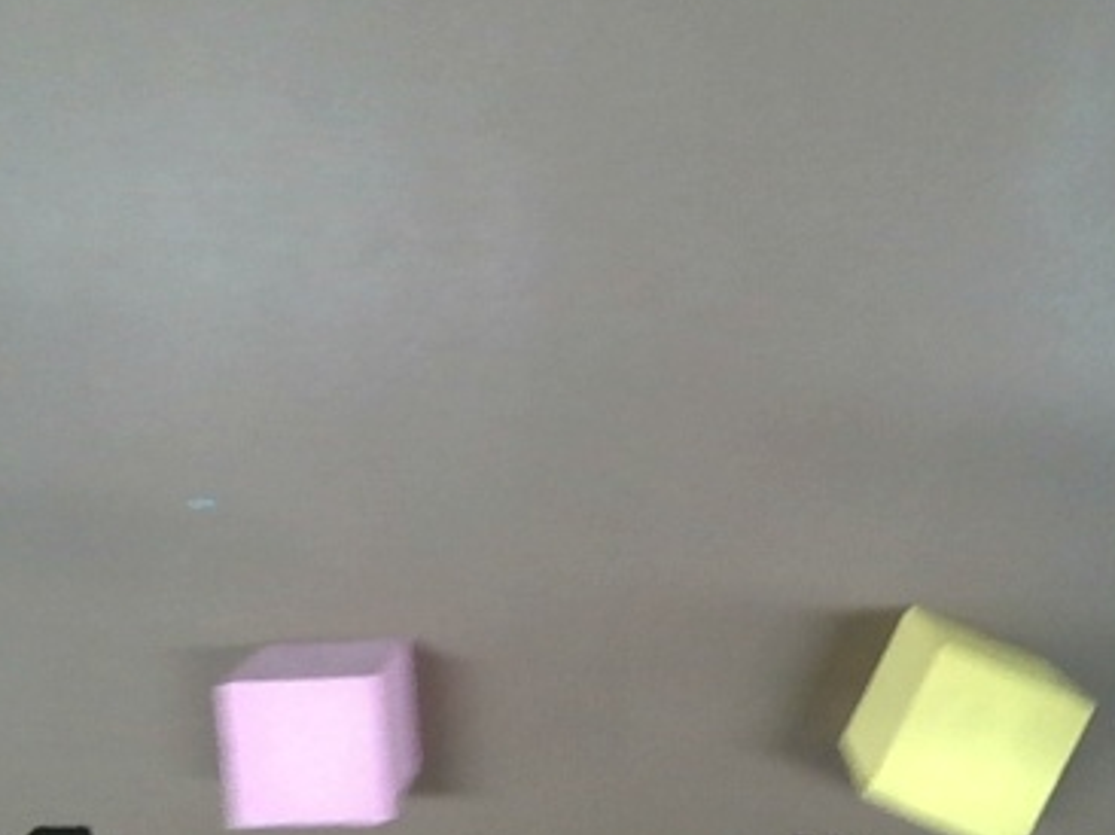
**Can I get the width of the pink block at (315, 714)? Tell me briefly.**
7.8 cm, roughly.

**How long would a straight line from the pink block at (315, 714) to the yellow cube at (967, 729) be? Tell me briefly.**
Straight line: 24.4 cm.

